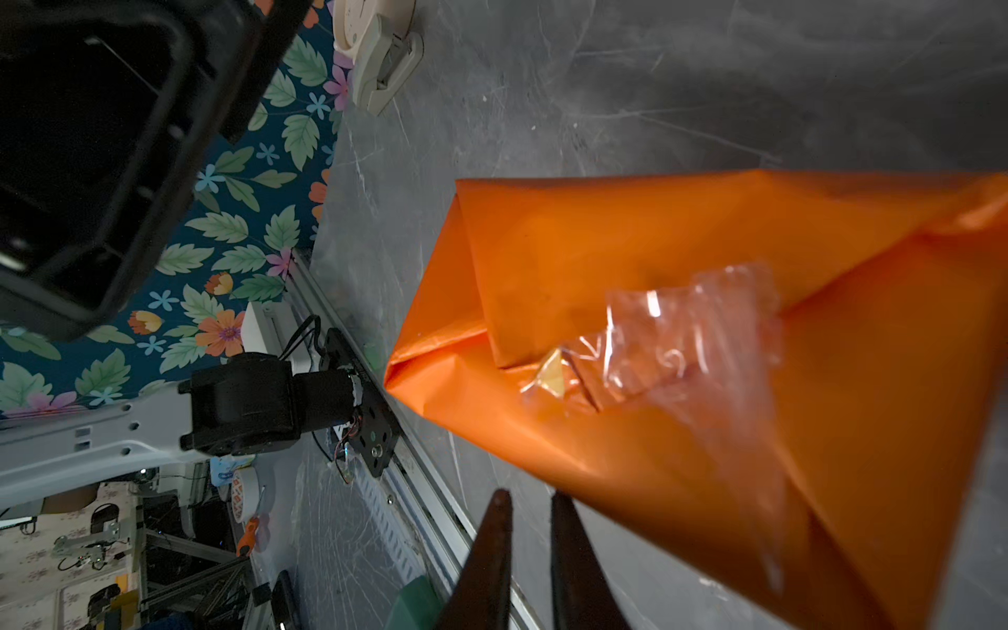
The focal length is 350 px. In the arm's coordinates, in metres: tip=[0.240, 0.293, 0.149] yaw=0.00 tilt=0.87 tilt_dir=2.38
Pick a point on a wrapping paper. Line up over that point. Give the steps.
Wrapping paper: at (883, 252)
Where the gripper would land: (681, 422)
Gap right in the image ~ 0.072 m
Gap up in the image ~ 0.055 m
Image right, in the arm's axes = (cos(yaw), sin(yaw)) = (cos(0.00), sin(0.00)) = (1.000, 0.000)
Image up, in the arm's axes = (-sin(yaw), cos(yaw)) = (0.000, 1.000)
Move = gap right * image right + gap up * image up = 0.072 * (1.000, 0.000) + 0.055 * (0.000, 1.000) = (0.072, 0.055) m
Target = tip + move = (0.240, 0.293) + (0.072, 0.055) = (0.312, 0.348) m
Distance to move = sqrt(0.072**2 + 0.055**2) = 0.091 m
Lined up already (within 0.02 m)? 0.091 >= 0.02, so no
